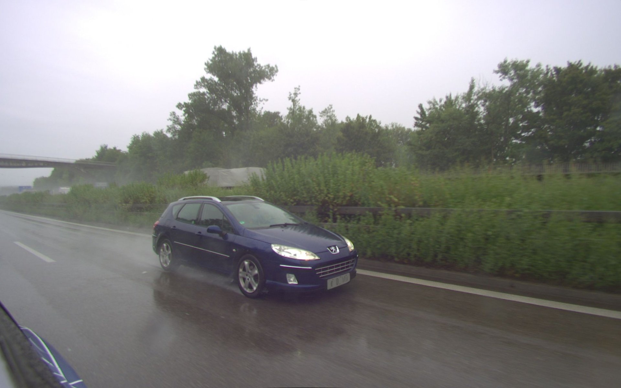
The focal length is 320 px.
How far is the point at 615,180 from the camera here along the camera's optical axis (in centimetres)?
581

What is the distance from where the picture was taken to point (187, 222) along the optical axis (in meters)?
6.17

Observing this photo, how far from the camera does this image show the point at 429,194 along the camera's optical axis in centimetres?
728

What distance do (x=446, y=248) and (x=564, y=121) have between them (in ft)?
73.0

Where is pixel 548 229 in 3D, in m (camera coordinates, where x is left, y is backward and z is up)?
(-3.92, -5.22, -0.57)

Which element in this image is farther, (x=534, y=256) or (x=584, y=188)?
(x=584, y=188)

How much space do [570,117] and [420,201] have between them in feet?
68.8

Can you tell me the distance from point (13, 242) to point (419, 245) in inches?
542

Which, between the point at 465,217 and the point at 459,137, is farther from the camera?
the point at 459,137

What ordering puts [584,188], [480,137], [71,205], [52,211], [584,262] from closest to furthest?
1. [584,262]
2. [584,188]
3. [71,205]
4. [480,137]
5. [52,211]

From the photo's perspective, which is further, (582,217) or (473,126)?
(473,126)

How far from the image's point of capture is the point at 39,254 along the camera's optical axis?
8655 millimetres

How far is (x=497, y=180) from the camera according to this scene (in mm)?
6991

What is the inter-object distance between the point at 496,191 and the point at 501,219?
1.60 metres

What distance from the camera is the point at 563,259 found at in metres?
4.89

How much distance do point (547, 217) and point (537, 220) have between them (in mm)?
165

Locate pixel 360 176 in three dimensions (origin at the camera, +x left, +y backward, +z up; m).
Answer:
(-1.44, -8.41, 0.43)

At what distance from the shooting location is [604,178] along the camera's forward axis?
19.6 ft

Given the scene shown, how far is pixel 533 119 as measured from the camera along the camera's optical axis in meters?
23.0

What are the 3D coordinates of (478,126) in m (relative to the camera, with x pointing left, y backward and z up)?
(-14.45, -26.99, 5.41)

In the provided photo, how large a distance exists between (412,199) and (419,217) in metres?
0.72

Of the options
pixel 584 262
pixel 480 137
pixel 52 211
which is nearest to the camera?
pixel 584 262

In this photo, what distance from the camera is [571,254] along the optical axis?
4829mm
